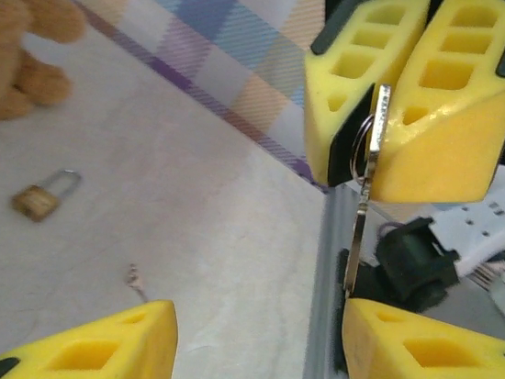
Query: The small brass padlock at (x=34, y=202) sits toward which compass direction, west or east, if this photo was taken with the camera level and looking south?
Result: east
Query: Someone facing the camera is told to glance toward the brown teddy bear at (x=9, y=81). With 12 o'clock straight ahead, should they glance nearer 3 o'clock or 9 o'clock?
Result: 3 o'clock
